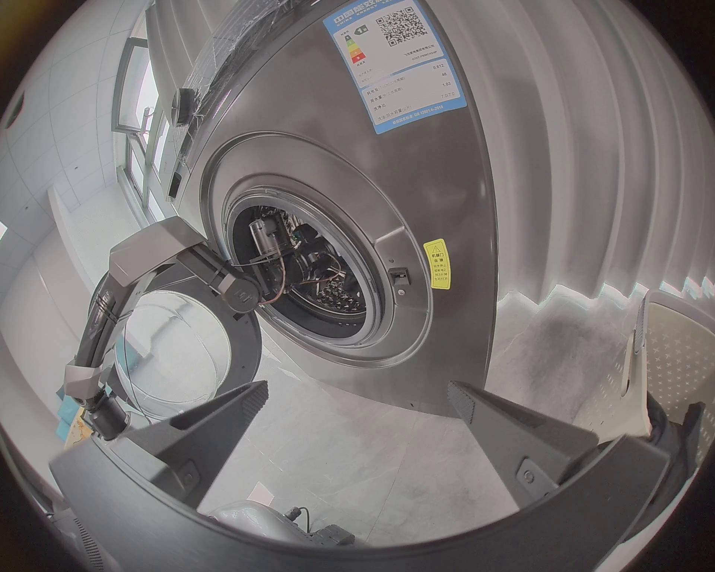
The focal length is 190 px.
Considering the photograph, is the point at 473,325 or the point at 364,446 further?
the point at 364,446

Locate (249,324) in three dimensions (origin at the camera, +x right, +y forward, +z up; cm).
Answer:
(-26.7, 43.1, -9.7)

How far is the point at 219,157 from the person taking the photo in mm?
196

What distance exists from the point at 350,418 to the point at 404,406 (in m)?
0.182

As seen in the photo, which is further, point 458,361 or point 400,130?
point 458,361

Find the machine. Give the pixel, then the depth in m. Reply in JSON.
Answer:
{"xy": [416, 224], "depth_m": 0.156}

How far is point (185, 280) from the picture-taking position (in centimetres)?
32.6

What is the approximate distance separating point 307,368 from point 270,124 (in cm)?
66.2

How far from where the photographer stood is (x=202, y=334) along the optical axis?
0.328m

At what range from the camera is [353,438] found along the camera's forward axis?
0.470 meters

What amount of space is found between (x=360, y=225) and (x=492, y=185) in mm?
122

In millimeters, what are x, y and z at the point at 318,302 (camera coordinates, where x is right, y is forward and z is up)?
(-101, 492, -43)

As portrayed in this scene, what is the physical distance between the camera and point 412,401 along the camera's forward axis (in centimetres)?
41.7

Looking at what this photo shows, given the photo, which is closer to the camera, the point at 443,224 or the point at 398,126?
the point at 398,126

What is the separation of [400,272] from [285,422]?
0.704 m

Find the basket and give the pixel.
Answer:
(670, 373)

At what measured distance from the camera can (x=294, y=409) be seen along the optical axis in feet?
2.024

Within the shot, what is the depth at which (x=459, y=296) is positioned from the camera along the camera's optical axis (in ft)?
0.599

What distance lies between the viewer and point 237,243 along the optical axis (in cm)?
32.8

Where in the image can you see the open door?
(179, 350)
